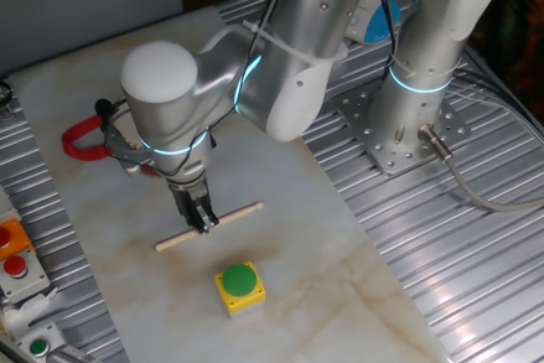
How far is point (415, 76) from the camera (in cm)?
105.1
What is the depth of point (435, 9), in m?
0.92
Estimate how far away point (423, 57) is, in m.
1.01
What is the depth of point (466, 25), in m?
0.95
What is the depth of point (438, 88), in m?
1.08
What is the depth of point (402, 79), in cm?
107.7
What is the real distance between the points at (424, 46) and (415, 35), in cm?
2.4
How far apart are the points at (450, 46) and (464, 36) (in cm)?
2.8
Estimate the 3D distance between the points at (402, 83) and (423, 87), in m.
0.04
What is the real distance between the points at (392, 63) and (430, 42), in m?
0.11
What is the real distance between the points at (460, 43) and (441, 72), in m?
0.06
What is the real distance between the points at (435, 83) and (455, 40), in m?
0.11
